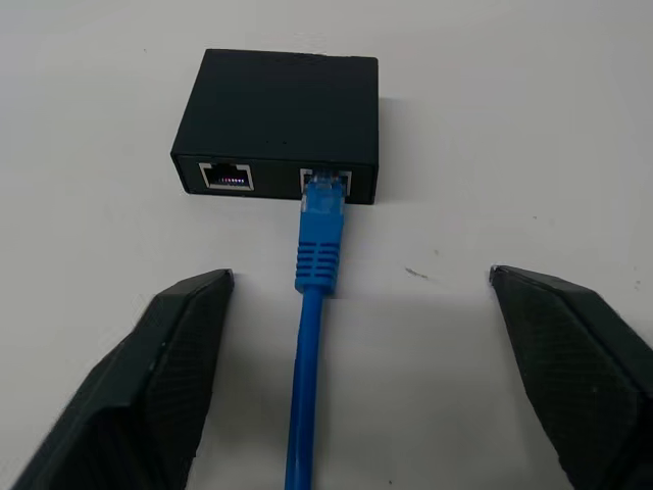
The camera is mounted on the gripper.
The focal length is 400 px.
* **nearer item, the surface at x=353, y=76 vs the surface at x=289, y=378:** the surface at x=289, y=378
* **range to the surface at x=231, y=445:** 8.3 centimetres
* **the small black box @ x=278, y=112 distance to camera:** 10.5 centimetres
* **the surface at x=484, y=249/the surface at x=327, y=460 closer to camera:** the surface at x=327, y=460
* **the surface at x=270, y=376 camera range:** 9.0 centimetres
* **the surface at x=231, y=445 → the small black box @ x=278, y=112 length:** 8.0 centimetres
* **the surface at x=388, y=326 depth value:** 9.6 centimetres
* **3D distance between the surface at x=353, y=76 and the surface at x=270, y=376:** 8.3 centimetres
